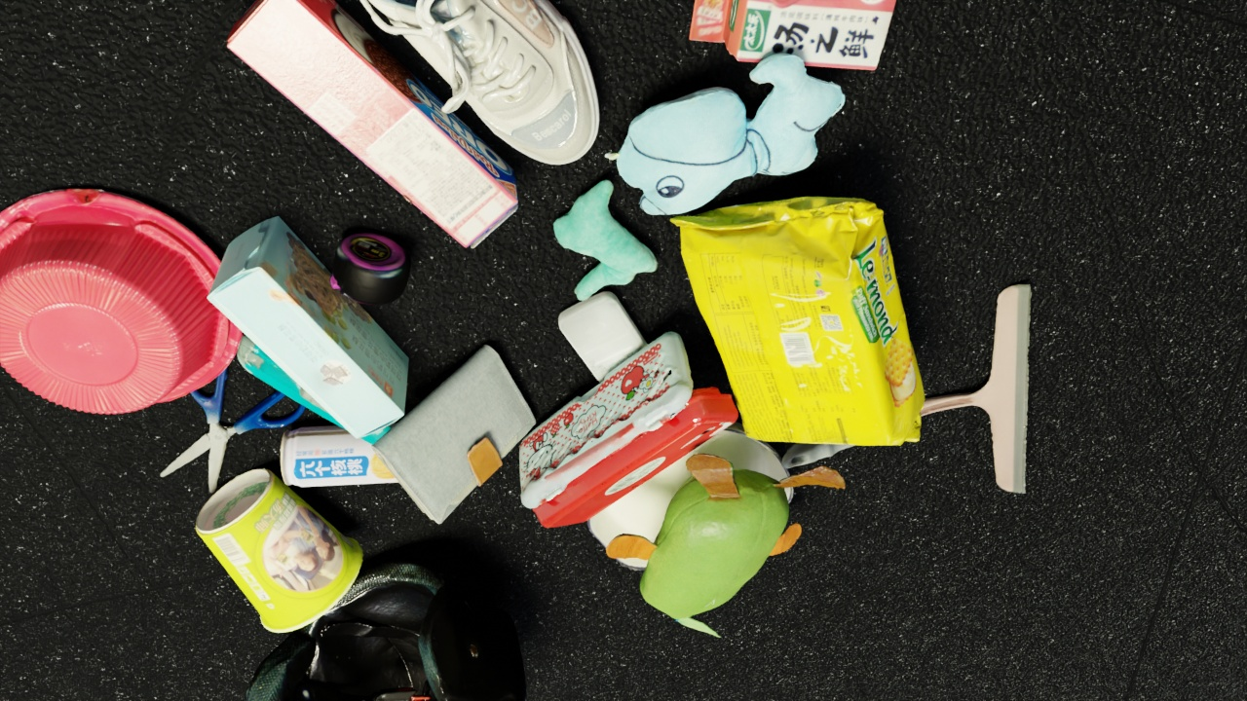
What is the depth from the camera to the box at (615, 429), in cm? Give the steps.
Edges: (539, 522), (728, 395)
True size parallel to the image plane ~ 19.9 cm
Size in the image = sqrt((728 - 539)**2 + (522 - 395)**2) = 228 px
Focal length ~ 890 px
Distance = focal length * true size / size in the image = 890 * 19.9 / 228 = 77.7 cm
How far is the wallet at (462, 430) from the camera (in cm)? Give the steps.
Edges: (402, 487), (516, 383)
True size parallel to the image plane ~ 13.3 cm
Size in the image = sqrt((516 - 402)**2 + (487 - 383)**2) = 154 px
Distance = focal length * true size / size in the image = 890 * 13.3 / 154 = 76.9 cm
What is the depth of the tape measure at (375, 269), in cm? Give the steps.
Edges: (332, 269), (410, 269)
True size parallel to the image plane ~ 5.9 cm
Size in the image = 410 - 332 = 78 px
Distance = focal length * true size / size in the image = 890 * 5.9 / 78 = 67.3 cm
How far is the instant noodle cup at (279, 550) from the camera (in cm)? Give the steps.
Edges: (230, 480), (329, 609)
True size parallel to the image plane ~ 15.1 cm
Size in the image = sqrt((329 - 230)**2 + (609 - 480)**2) = 163 px
Distance = focal length * true size / size in the image = 890 * 15.1 / 163 = 82.4 cm
